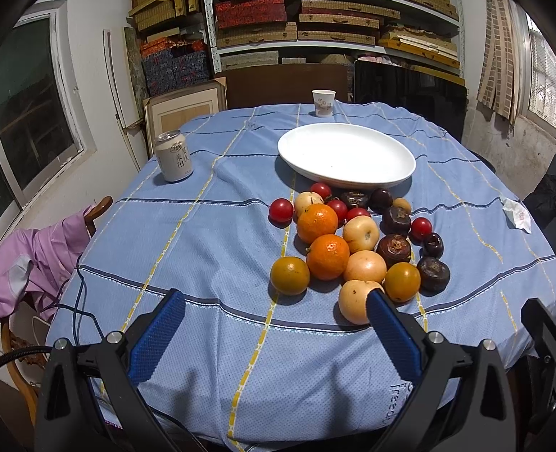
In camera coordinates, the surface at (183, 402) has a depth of 0.126 m.
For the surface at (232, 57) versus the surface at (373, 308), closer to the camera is the surface at (373, 308).
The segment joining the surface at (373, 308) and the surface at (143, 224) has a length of 0.333 m.
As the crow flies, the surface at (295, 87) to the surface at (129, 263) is 1.453 m.
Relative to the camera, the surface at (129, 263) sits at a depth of 0.247 m.
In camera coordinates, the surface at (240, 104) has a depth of 1.348 m.
